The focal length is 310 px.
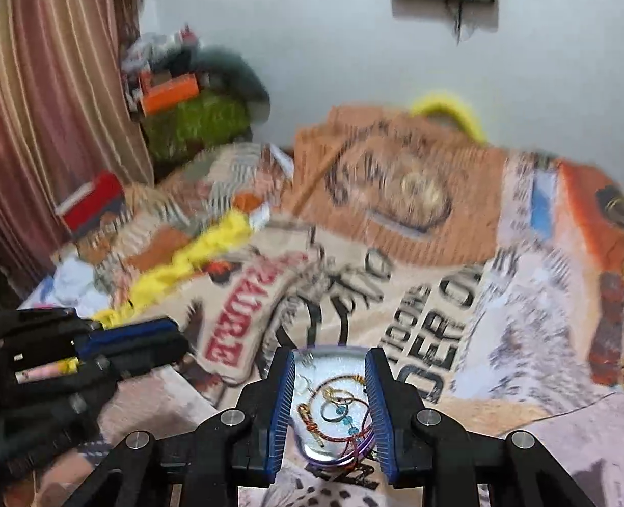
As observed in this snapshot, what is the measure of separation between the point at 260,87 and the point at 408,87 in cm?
75.4

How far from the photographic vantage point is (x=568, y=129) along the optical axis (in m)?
0.850

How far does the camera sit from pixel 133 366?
121 mm

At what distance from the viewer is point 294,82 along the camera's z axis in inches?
55.47

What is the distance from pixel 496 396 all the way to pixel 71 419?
27.1 cm

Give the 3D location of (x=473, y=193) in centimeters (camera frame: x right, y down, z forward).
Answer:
(29.1, -11.4, 51.3)

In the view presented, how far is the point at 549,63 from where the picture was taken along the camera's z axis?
0.744m

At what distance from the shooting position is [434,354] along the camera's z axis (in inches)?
10.03

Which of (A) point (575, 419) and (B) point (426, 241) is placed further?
(B) point (426, 241)

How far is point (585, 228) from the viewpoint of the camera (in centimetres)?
39.6

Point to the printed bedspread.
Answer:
(437, 260)

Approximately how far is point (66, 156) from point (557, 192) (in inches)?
78.98

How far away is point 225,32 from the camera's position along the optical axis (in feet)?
4.478

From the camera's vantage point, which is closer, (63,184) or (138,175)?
(63,184)

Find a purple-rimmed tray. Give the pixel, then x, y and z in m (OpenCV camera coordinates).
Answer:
(329, 459), at (0.011, 0.143, 0.185)

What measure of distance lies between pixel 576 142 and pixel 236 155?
4.285 feet

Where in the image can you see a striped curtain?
[30,71]

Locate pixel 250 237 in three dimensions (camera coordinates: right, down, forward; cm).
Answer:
(-10.1, -2.7, 51.3)

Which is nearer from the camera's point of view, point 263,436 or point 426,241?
point 263,436

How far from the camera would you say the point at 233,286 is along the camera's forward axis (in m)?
0.338
